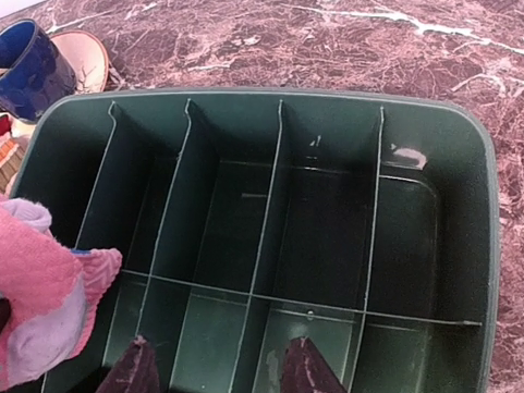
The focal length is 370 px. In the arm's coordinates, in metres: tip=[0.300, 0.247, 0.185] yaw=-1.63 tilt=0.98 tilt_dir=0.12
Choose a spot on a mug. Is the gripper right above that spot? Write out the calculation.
Mug: pixel (38, 76)
Spot straight below the gripper: (285, 358)
Gap right in the image ≈ -0.211 m
Gap up in the image ≈ 0.244 m
Image right, in the arm's axes = (cos(yaw), sin(yaw)) = (cos(-1.63), sin(-1.63)) = (-0.059, -0.998)
Image up, in the arm's axes = (-sin(yaw), cos(yaw)) = (0.998, -0.059)
Move = gap right × image right + gap up × image up = -0.211 × (-0.059, -0.998) + 0.244 × (0.998, -0.059) = (0.256, 0.196) m
Target = tip + move = (0.300, 0.247) + (0.256, 0.196) = (0.556, 0.443) m
Length of the move = √(0.256² + 0.196²) = 0.322 m
Lined up (within 0.02 m)? 0.322 ≥ 0.02, so no
